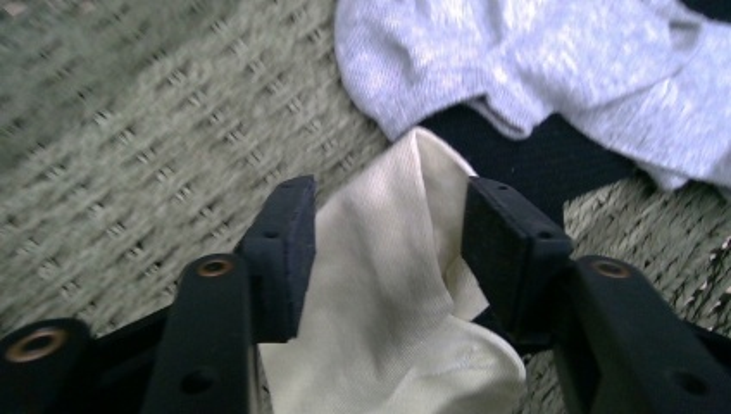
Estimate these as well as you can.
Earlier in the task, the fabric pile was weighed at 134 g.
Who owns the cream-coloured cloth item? Can't tell from the photo
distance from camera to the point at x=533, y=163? ~14.6cm
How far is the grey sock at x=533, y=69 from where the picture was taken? ~13.6cm
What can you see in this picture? Beige, grey and black fabric items, a textured surface, gripper jaws
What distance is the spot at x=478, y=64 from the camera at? ~13.5cm
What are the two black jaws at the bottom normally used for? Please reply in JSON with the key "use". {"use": "gripping and picking up objects"}
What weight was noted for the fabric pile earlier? 134 g
